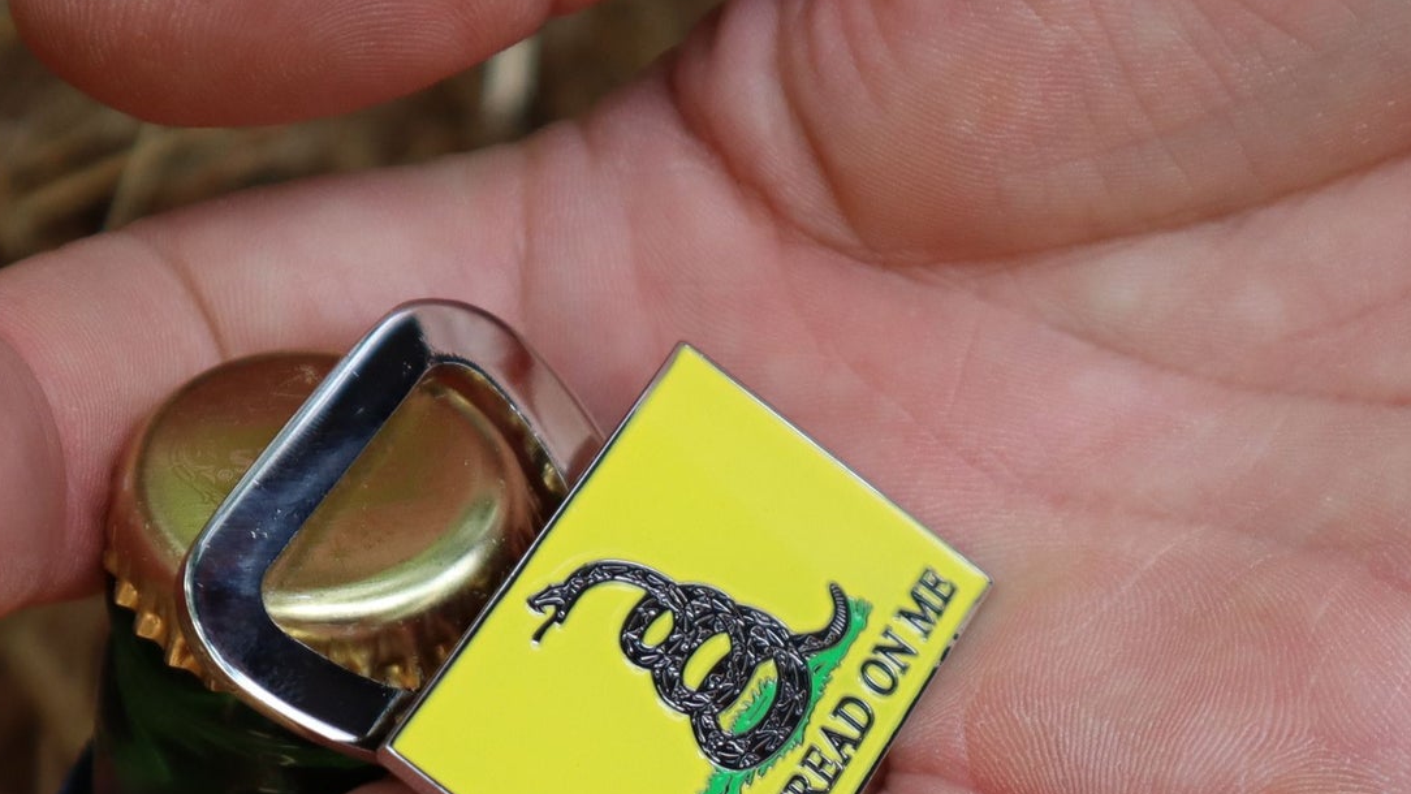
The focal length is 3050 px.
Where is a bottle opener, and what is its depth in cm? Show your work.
Location: (616, 641)
Opposite edges: (238, 488), (881, 747)
Apparent span = sqrt((881 - 238)^2 + (747 - 488)^2) = 693 px
Physical span ≈ 4.5 cm
Depth = focal length * physical span / apparent span = 3050 * 4.5 / 693 = 19.8 cm
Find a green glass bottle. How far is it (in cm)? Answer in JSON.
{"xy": [320, 595], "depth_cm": 19.4}
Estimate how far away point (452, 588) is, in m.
0.198
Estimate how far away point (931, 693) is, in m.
0.206
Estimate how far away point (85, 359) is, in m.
0.211
